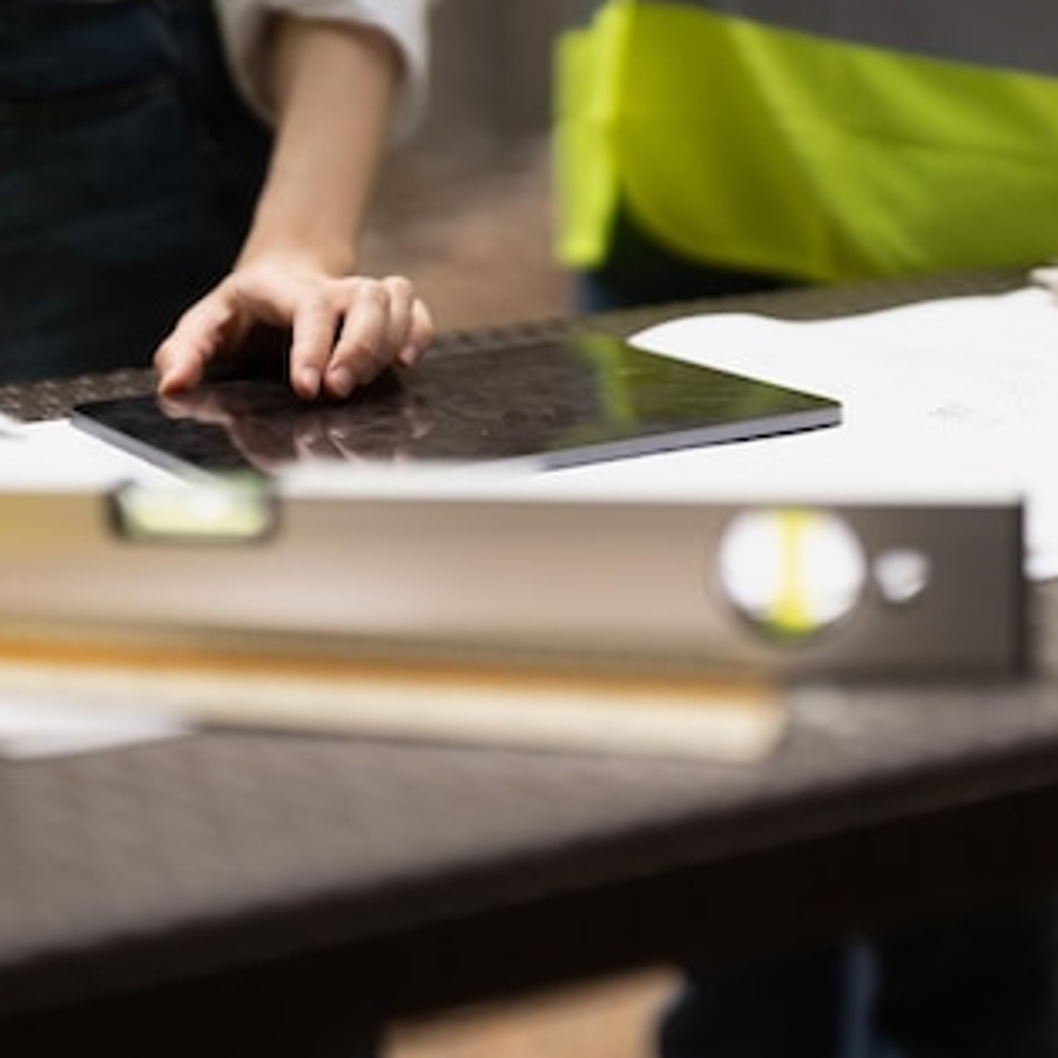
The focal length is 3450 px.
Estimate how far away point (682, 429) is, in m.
1.236
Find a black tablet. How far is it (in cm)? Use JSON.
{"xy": [463, 409], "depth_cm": 129.8}
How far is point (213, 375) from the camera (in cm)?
137.2
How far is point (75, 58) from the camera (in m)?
1.574
